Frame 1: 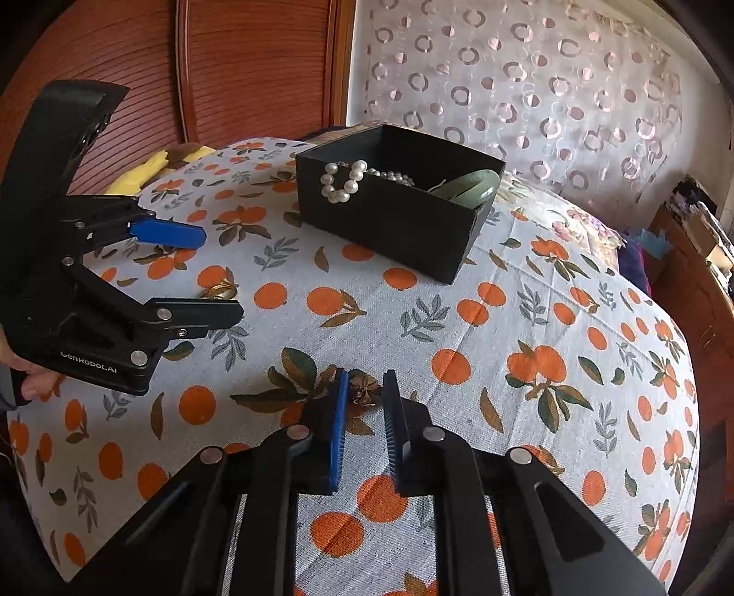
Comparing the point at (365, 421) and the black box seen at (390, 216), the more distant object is the black box seen at (390, 216).
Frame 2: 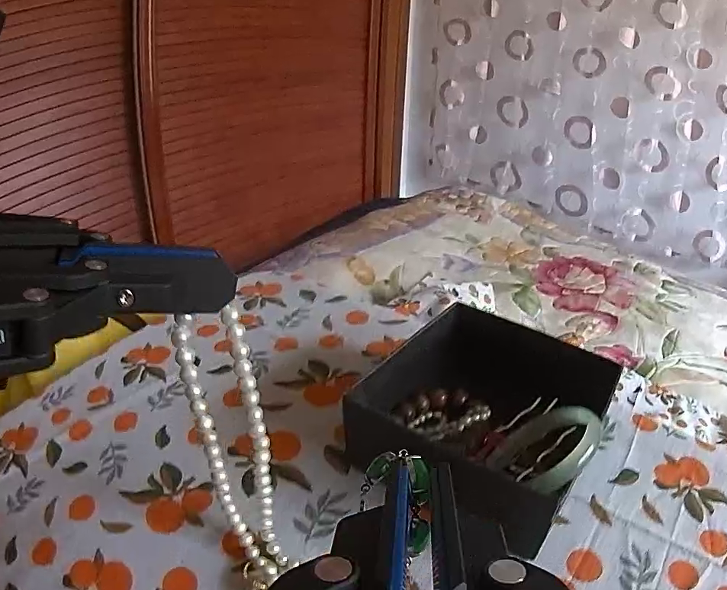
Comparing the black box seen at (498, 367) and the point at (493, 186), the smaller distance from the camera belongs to the black box seen at (498, 367).
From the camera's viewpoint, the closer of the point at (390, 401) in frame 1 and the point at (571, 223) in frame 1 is the point at (390, 401) in frame 1.
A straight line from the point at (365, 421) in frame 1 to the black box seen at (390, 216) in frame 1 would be 0.117 m long.
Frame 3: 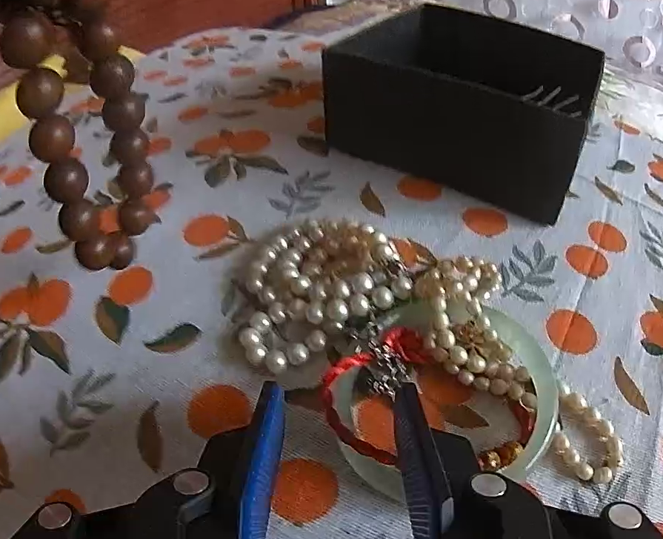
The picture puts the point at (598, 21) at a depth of 1.504 m.
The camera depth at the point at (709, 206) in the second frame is 1.548 m.
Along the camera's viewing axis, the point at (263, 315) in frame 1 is 0.153 m out.
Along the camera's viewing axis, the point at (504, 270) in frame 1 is 0.195 m out.
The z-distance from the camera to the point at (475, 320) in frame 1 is 0.161 m.
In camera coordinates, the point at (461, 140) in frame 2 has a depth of 2.204 m.
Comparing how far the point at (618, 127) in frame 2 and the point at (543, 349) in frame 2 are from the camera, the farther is the point at (618, 127) in frame 2.
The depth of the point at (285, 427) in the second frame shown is 0.307 m.
